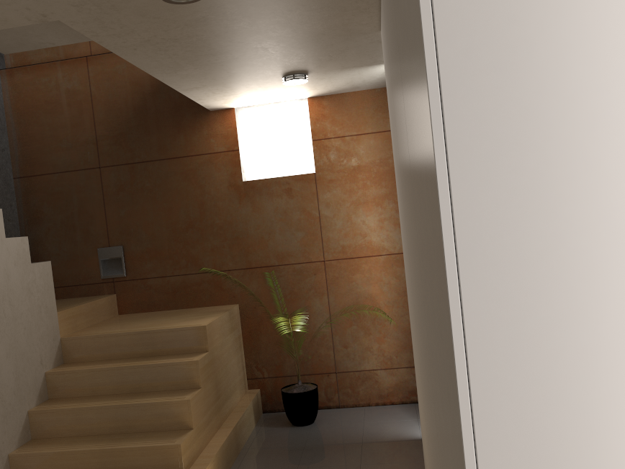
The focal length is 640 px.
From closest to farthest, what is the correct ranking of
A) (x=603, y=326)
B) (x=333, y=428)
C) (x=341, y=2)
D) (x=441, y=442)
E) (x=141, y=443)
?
1. (x=603, y=326)
2. (x=441, y=442)
3. (x=341, y=2)
4. (x=141, y=443)
5. (x=333, y=428)

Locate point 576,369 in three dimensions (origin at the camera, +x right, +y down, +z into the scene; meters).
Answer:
(0.45, 0.23, 1.10)

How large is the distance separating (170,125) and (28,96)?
4.19 ft

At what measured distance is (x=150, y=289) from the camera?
5.33 meters

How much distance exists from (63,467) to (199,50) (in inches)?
97.8

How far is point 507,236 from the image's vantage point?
3.64ft

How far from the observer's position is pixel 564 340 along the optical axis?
1104 millimetres

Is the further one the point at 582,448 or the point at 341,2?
the point at 341,2

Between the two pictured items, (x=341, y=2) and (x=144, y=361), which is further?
(x=144, y=361)

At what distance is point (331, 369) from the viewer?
519 centimetres

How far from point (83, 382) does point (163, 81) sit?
2.01 meters

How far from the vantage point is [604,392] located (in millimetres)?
1100

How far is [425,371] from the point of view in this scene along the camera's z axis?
2300 millimetres

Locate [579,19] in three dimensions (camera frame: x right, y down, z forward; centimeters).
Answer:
(44, -36, 108)

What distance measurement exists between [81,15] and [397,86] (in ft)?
4.74

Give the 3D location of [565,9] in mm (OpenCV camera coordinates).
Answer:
(421, -374, 1087)

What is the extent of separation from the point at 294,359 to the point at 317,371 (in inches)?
8.3

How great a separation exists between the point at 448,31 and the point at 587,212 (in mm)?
387

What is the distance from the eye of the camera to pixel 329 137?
513cm

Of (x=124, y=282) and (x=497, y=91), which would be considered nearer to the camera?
(x=497, y=91)

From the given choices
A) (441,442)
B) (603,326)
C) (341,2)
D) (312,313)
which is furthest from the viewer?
(312,313)

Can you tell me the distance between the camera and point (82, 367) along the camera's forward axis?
4.18 meters

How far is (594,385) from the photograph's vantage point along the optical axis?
110 centimetres
